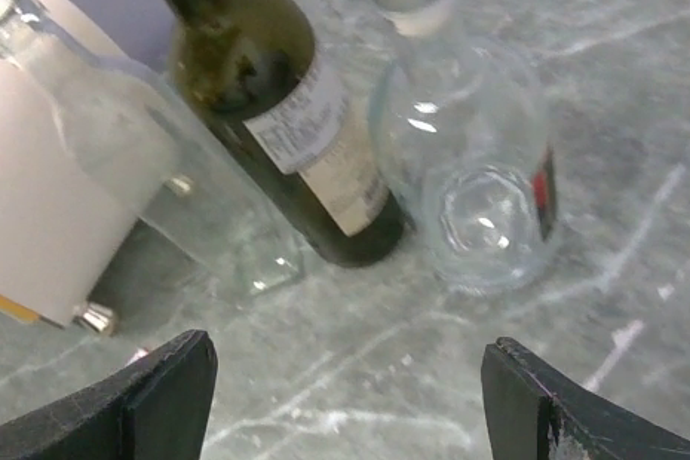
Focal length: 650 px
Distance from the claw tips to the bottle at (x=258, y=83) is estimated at one hundred ninety millimetres.
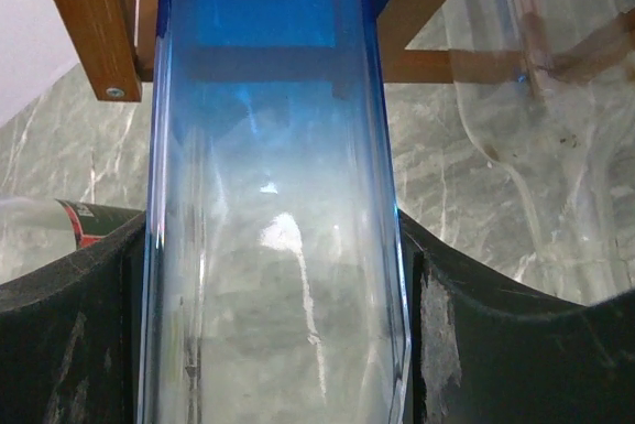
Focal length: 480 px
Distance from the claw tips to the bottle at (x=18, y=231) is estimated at two hundred millimetres.
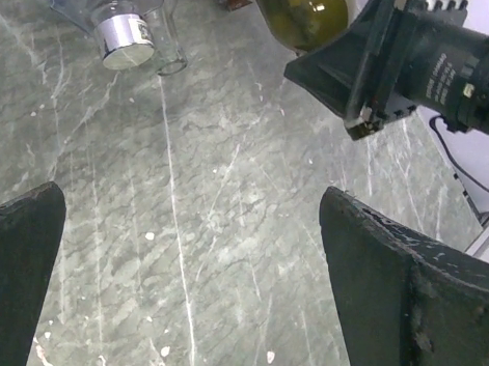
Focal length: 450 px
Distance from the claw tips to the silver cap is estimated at one hundred fifty millimetres.
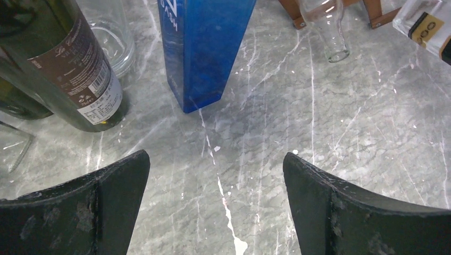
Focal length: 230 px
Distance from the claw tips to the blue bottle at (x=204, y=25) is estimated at ninety-seven millimetres.
